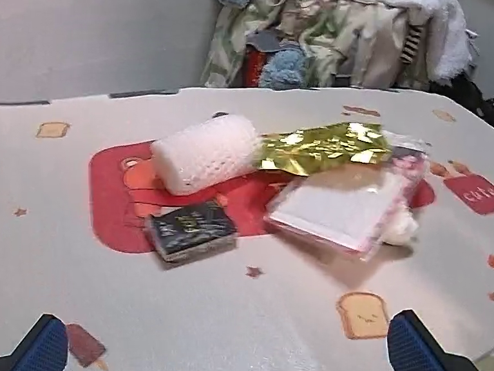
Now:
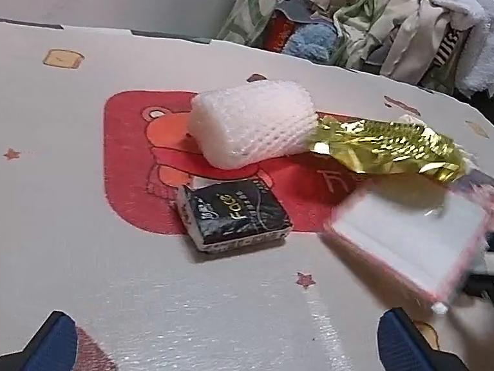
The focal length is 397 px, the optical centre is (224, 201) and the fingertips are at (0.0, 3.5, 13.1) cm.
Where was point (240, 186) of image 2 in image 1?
[196, 207]
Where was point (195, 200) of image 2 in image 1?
[158, 224]
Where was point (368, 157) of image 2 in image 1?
[307, 161]
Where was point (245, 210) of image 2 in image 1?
[197, 224]
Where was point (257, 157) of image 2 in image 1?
[209, 181]
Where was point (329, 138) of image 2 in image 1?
[272, 154]
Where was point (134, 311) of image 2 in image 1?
[118, 310]
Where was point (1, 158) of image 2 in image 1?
[12, 216]
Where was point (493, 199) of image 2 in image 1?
[413, 166]
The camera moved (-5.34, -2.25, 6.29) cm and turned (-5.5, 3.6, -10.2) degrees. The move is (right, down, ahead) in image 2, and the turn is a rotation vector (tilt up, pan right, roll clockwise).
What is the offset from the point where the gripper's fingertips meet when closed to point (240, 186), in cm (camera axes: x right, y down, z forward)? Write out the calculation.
Same point in image 1: (196, 207)
Lens distortion: small
With the camera's turn undone = (196, 207) rotated by (5.5, -3.6, 10.2) degrees = (174, 162)
Shift in x = 174 - 240 = -66 px
Pixels from centre = 174 - 224 = -50 px
Depth = (focal length * move right - pixels from centre * move ahead) / shift = (397 * (-5.34) - (-50) * 6.29) / (-66) = (-2119.98 - (-314.5)) / (-66) = -1805.48 / (-66) = 27.4 cm
Right of the camera = (x - centre x) * depth / focal length = (240 - 224) * 27.4 / 397 = 1.1 cm
Down from the camera = (y - centre y) * depth / focal length = (186 - 201) * 27.4 / 397 = -1.0 cm
From the fingertips = (right, down, depth) - fingertips = (1.1, -1.0, 27.4) - (0.0, 3.5, 13.1) = (1.1, -4.5, 14.3) cm
Would the fingertips close on that exact spot? no
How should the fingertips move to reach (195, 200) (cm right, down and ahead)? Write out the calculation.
Same point in image 1: (158, 224)
Lens distortion: small
With the camera's turn undone = (158, 224) rotated by (5.5, -3.6, 10.2) degrees = (132, 172)
Shift in x = 132 - 195 = -63 px
Pixels from centre = 132 - 224 = -92 px
Depth = (focal length * move right - pixels from centre * move ahead) / shift = (397 * (-5.34) - (-92) * 6.29) / (-63) = (-2119.98 - (-578.68)) / (-63) = -1541.3 / (-63) = 24.5 cm
Right of the camera = (x - centre x) * depth / focal length = (195 - 224) * 24.5 / 397 = -1.8 cm
Down from the camera = (y - centre y) * depth / focal length = (200 - 201) * 24.5 / 397 = -0.1 cm
From the fingertips = (right, down, depth) - fingertips = (-1.8, -0.1, 24.5) - (0.0, 3.5, 13.1) = (-1.8, -3.6, 11.4) cm
Would the fingertips close on that exact spot? no
